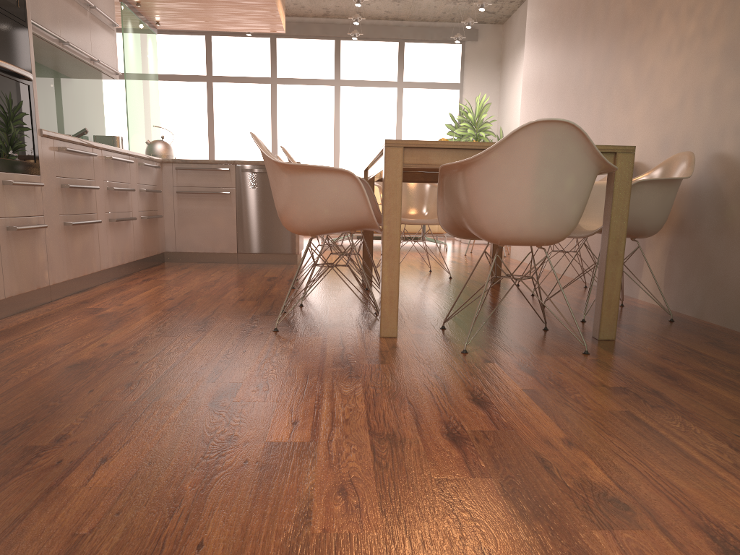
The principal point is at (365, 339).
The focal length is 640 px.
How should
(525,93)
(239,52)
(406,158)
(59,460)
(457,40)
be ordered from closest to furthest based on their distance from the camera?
(59,460) → (406,158) → (525,93) → (457,40) → (239,52)

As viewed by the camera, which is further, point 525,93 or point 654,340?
point 525,93

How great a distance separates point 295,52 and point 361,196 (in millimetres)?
8549

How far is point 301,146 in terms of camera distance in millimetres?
10473

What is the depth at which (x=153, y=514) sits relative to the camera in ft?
3.80

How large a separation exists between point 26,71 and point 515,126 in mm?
7690

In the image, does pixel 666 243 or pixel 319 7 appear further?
pixel 319 7

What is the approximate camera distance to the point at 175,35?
1004 centimetres

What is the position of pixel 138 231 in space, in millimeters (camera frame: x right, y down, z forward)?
(-1751, -832, 4921)

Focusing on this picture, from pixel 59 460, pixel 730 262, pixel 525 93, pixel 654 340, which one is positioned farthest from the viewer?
pixel 525 93

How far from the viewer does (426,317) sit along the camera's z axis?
323cm

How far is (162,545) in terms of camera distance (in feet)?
3.46

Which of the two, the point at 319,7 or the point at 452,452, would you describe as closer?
the point at 452,452

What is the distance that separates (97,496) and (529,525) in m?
0.81

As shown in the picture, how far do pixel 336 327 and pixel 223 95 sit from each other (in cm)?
857

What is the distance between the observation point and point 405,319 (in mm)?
3174

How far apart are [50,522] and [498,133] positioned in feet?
34.2

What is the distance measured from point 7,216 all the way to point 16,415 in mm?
1687

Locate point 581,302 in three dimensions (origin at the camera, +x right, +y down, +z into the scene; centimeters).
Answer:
(130, -22, 385)

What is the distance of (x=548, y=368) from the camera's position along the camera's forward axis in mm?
2261

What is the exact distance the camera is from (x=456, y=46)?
10251 millimetres

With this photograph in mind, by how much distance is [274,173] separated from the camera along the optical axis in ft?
9.02

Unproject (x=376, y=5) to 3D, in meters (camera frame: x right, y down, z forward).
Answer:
(0.16, -4.91, 9.37)
